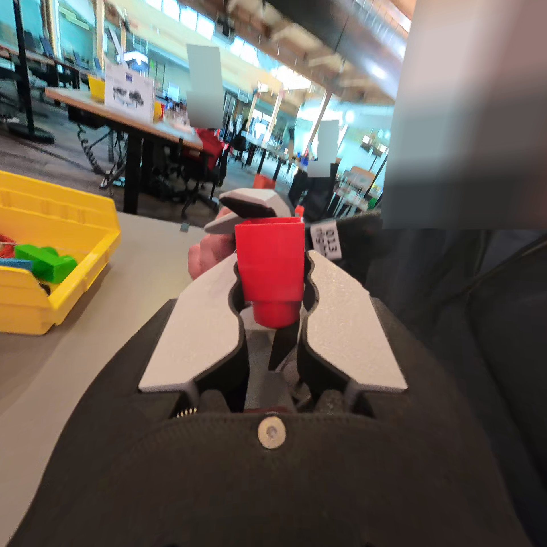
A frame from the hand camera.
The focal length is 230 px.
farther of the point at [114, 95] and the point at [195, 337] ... The point at [114, 95].
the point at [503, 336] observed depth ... 0.21m.
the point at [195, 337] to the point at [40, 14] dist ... 8.04m.
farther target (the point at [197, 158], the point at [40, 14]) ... The point at [40, 14].
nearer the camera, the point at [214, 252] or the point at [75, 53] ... The point at [214, 252].
